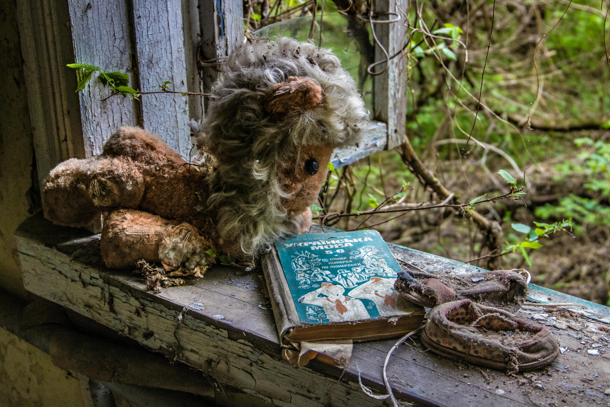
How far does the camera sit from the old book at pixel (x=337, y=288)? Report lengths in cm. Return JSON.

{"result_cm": 69.1}

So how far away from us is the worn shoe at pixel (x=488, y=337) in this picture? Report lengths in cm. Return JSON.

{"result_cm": 63.4}

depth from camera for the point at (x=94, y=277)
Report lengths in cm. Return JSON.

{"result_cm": 77.9}

